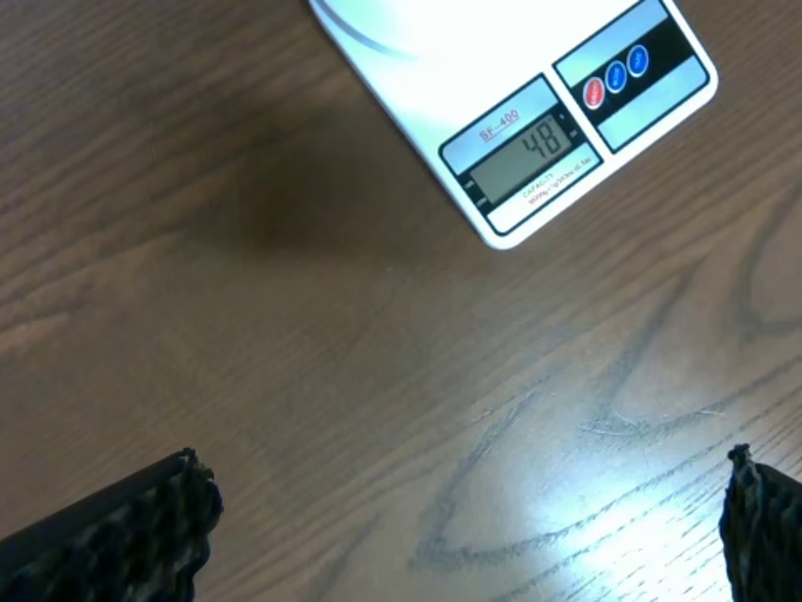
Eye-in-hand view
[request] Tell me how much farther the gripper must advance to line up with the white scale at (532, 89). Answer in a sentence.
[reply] The along-axis distance from the fingertips to the white scale at (532, 89) works out to 22.1 centimeters.
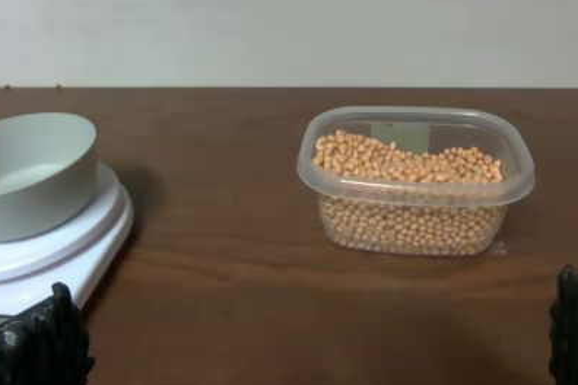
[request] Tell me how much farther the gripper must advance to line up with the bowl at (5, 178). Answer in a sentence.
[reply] The along-axis distance from the fingertips to the bowl at (5, 178) works out to 26.3 centimeters.
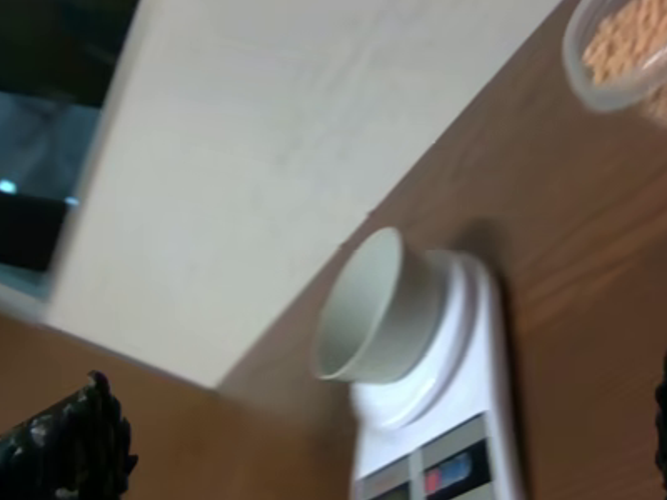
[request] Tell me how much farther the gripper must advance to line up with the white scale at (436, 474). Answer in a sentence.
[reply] The along-axis distance from the fingertips to the white scale at (436, 474) works out to 16.4 centimeters.
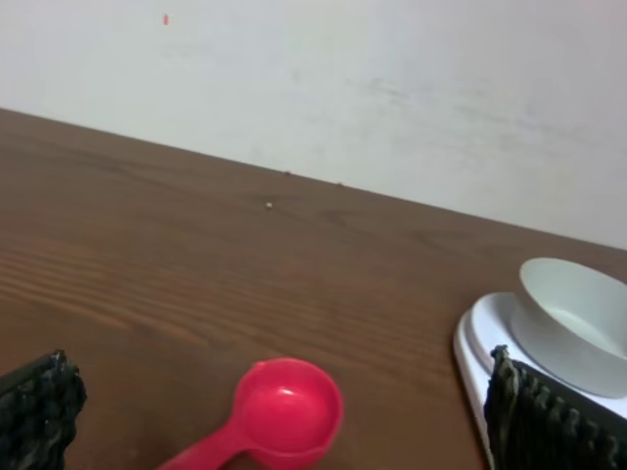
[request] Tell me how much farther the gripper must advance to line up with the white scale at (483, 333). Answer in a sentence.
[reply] The along-axis distance from the fingertips to the white scale at (483, 333) works out to 19.6 centimeters.
